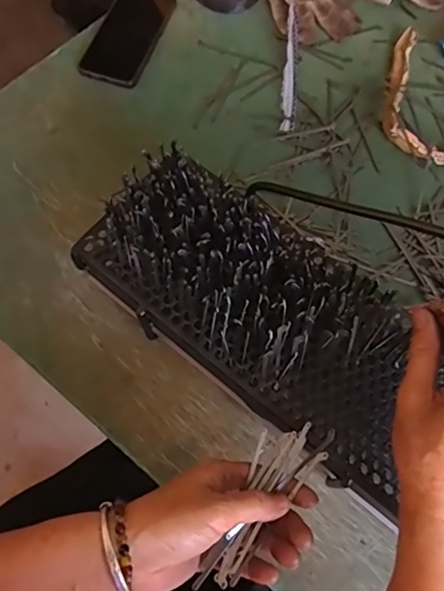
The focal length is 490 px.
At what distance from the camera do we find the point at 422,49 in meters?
0.65

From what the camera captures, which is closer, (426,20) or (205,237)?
(205,237)

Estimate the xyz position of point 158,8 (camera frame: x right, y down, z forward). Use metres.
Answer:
(-0.084, -0.385, 0.659)

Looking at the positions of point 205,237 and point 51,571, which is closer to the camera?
point 51,571

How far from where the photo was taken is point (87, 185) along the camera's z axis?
57.0 cm

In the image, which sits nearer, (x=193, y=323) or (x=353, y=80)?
(x=193, y=323)

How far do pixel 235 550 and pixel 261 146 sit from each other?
0.44 metres

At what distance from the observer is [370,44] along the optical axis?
654mm

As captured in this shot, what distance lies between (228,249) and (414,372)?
0.17 meters

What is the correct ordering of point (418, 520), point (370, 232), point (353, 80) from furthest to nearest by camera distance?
point (353, 80), point (370, 232), point (418, 520)

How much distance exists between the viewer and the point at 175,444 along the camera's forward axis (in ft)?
1.50

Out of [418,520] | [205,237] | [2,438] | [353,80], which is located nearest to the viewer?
[418,520]

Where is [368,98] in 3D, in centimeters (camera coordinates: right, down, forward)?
(18.7, -25.2, 61.8)

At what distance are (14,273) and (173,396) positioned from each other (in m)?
0.21

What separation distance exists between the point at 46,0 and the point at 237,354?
1.45m

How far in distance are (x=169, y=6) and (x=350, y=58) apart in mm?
255

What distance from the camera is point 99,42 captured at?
63.4cm

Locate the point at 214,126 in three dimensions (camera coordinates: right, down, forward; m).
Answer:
(-0.009, -0.209, 0.607)

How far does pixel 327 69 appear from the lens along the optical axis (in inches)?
25.26

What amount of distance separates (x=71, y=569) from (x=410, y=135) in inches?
21.19

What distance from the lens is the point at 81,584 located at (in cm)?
30.5

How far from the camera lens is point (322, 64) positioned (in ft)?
2.11

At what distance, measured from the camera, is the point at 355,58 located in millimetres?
646
